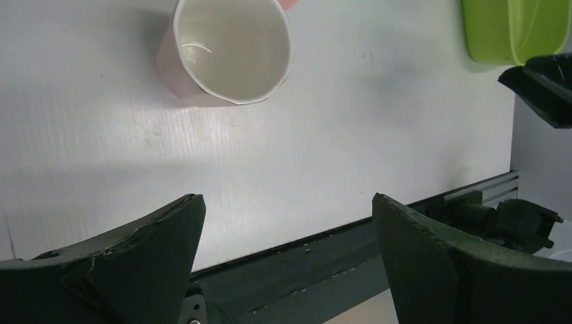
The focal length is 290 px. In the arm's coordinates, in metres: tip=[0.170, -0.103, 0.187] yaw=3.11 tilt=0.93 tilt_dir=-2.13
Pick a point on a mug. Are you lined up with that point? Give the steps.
Mug: at (225, 53)
Where the gripper would land, going straight down: (192, 167)
Offset right in the picture: about 0.027 m
Offset up in the picture: about 0.108 m
Picture right, in the arm's axes = (cos(yaw), sin(yaw)) = (cos(3.11), sin(3.11)) = (-1.000, 0.032)
Picture up, in the arm's axes = (-sin(yaw), cos(yaw)) = (-0.032, -1.000)
Move = offset right * picture right + offset up * picture up = 0.027 * (-1.000, 0.032) + 0.108 * (-0.032, -1.000) = (-0.030, -0.107) m
Goal = tip + move = (0.170, -0.103) + (-0.030, -0.107) = (0.140, -0.210) m
Length of the move = sqrt((-0.030)^2 + (-0.107)^2) = 0.111 m
Lined up (within 0.02 m)? 0.111 >= 0.02, so no
